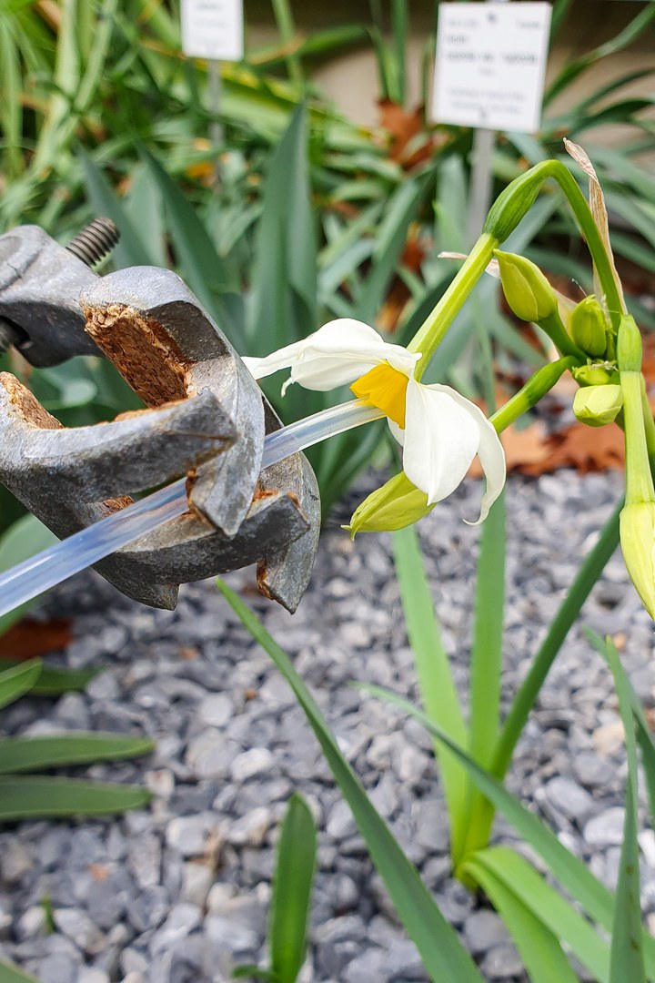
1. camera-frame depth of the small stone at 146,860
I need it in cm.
~36.8 cm.
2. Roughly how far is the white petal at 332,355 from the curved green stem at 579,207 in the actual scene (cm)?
~5.8 cm.
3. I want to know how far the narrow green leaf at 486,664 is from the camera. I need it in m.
~0.349 m.
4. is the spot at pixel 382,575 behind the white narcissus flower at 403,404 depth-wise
Yes.
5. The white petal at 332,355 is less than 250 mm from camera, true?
Yes.
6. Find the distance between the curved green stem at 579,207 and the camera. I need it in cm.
~20.8 cm.
